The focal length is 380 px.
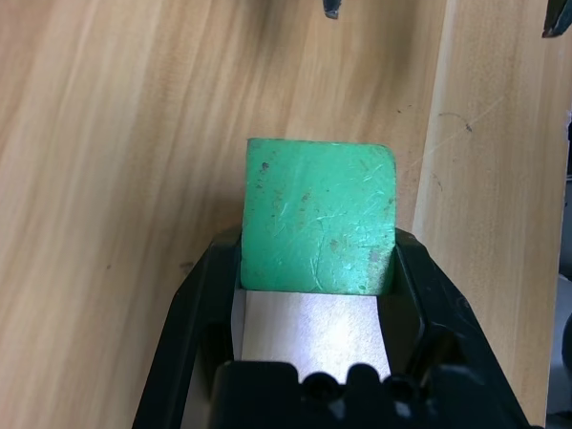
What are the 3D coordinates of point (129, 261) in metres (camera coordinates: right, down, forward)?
(-0.080, 0.024, 0.192)

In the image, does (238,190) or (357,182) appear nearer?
(357,182)

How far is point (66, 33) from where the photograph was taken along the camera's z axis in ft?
0.678

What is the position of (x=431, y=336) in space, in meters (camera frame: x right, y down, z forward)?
(0.030, 0.025, 0.077)

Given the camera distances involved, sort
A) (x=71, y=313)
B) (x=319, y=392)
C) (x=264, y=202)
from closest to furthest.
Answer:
1. (x=319, y=392)
2. (x=264, y=202)
3. (x=71, y=313)

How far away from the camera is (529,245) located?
0.214 meters

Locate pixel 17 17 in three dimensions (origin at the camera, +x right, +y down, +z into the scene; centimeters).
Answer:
(-14.6, -10.7, 20.5)

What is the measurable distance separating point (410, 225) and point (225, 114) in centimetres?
11.9

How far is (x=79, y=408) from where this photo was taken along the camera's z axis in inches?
6.99

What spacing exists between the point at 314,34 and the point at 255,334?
17.3 cm

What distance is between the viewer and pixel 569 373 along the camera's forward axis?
377mm

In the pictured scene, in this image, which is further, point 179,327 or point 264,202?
point 264,202

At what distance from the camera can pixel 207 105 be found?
20.9 cm

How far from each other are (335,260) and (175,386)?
0.159 ft

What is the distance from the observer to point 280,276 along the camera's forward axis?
3.79 inches

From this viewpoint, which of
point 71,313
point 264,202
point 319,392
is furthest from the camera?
point 71,313

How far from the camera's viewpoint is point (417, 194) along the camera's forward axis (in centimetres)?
21.3

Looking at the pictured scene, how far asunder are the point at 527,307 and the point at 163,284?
0.649 feet

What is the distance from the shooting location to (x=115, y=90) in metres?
0.205

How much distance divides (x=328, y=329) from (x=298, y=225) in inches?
4.58

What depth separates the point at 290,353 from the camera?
0.192 meters

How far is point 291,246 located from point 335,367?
0.122 meters

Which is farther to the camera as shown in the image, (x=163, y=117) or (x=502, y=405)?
(x=163, y=117)
